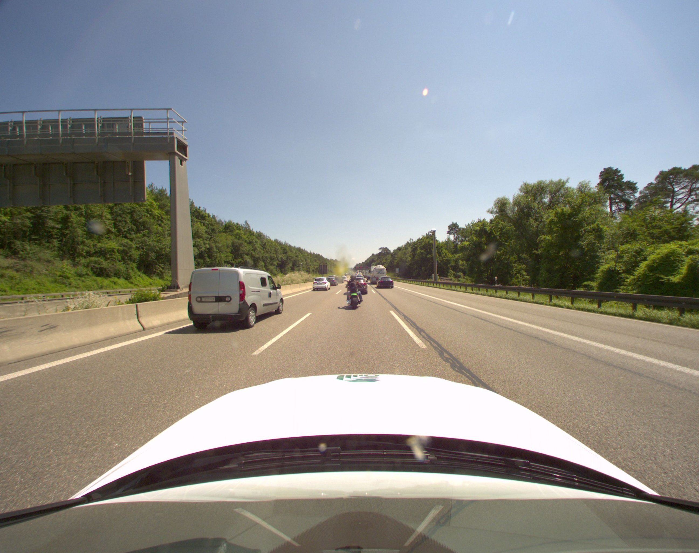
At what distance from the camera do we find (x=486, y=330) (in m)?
7.02

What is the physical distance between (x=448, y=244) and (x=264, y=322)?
77.7 meters

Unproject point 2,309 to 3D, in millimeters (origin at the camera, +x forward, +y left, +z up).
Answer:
(6466, 8715, -832)

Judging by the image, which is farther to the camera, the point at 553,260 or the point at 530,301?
the point at 553,260

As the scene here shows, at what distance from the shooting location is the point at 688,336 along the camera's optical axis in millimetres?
6062

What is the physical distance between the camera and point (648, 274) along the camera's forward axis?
51.3 feet

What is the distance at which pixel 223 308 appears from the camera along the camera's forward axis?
23.8 ft

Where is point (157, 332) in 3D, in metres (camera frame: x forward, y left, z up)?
(7.71, 5.82, -1.67)

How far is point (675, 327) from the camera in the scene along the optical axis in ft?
23.0

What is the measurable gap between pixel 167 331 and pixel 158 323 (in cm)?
112

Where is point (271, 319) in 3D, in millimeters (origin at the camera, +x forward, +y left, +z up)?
(9704, 3082, -1622)

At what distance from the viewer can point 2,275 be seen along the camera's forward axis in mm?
25644

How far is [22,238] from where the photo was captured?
97.6 ft

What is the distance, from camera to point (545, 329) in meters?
7.10

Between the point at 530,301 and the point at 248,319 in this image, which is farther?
the point at 530,301

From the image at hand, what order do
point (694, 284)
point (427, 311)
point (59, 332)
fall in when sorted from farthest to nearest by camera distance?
point (694, 284) → point (427, 311) → point (59, 332)

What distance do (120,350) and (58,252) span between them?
138ft

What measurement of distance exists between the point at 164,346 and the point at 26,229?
39.4m

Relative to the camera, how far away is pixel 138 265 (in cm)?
4150

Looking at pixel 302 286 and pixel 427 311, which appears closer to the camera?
pixel 427 311

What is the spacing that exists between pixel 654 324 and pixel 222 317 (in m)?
12.2

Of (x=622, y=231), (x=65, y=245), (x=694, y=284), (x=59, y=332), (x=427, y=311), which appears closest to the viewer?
(x=59, y=332)

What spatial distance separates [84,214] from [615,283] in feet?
192
